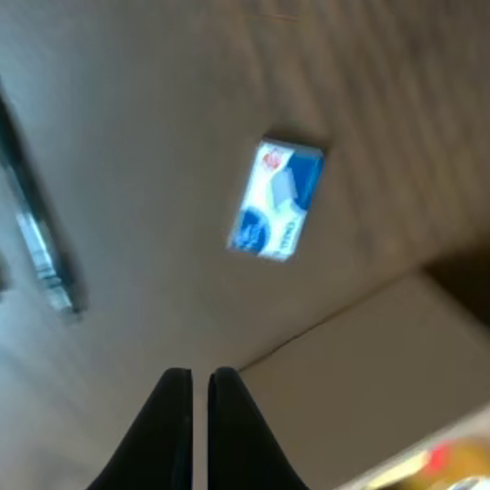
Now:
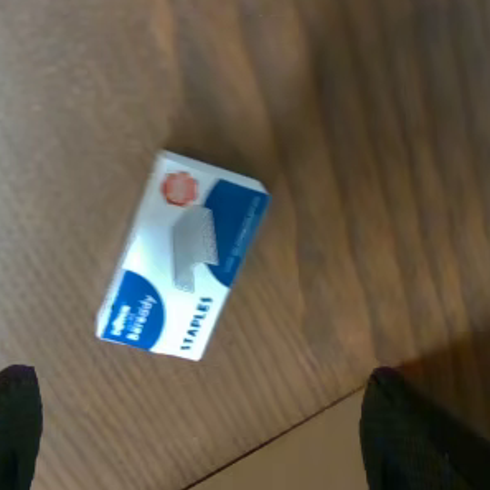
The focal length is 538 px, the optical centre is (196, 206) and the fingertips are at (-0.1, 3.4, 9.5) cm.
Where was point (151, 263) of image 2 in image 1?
[260, 202]
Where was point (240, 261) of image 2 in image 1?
[310, 197]
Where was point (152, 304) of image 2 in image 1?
[262, 225]
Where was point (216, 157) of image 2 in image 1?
[293, 139]
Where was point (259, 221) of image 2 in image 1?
[320, 174]
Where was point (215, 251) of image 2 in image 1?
[295, 192]
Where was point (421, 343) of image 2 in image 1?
[441, 245]
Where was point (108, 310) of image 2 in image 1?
[236, 231]
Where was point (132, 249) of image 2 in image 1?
[249, 196]
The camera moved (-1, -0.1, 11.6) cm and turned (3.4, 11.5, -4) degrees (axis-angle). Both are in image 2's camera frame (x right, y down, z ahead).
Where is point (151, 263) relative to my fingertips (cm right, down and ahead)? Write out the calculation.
In image 1: (260, 202)
Lens distortion: small
Without the rotation = (260, 202) rotated by (-3.4, -11.5, 4) degrees = (151, 235)
Parallax in y = 235 - 263 = -28 px
Pixels from centre = 235 - 206 = 29 px
Depth = (focal length * move down - pixels from centre * move ahead) / parallax = (538 * (-0.1) - 29 * 11.6) / (-28) = (-53.8 - 336.4) / (-28) = -390.2 / (-28) = 13.9 cm
Right of the camera = (x - centre x) * depth / focal length = (151 - 196) * 13.9 / 538 = -1.2 cm
Down from the camera = (y - centre y) * depth / focal length = (263 - 206) * 13.9 / 538 = 1.5 cm
From the fingertips = (right, down, depth) - fingertips = (-1.2, 1.5, 13.9) - (-0.1, 3.4, 9.5) = (-1.1, -1.9, 4.4) cm
Would closing now pinch that exact spot? no
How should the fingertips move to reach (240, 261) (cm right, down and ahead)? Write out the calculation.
In image 1: (310, 197)
Lens distortion: small
Without the rotation = (310, 197) rotated by (-3.4, -11.5, 4) degrees = (200, 233)
Parallax in x = 200 - 240 = -40 px
Pixels from centre = 200 - 196 = 4 px
Depth = (focal length * move right - pixels from centre * move ahead) / parallax = (538 * (-1) - 4 * 11.6) / (-40) = (-538 - 46.4) / (-40) = -584.4 / (-40) = 14.6 cm
Right of the camera = (x - centre x) * depth / focal length = (240 - 196) * 14.6 / 538 = 1.2 cm
Down from the camera = (y - centre y) * depth / focal length = (261 - 206) * 14.6 / 538 = 1.5 cm
From the fingertips = (right, down, depth) - fingertips = (1.2, 1.5, 14.6) - (-0.1, 3.4, 9.5) = (1.3, -1.9, 5.1) cm
Would closing now pinch that exact spot? no
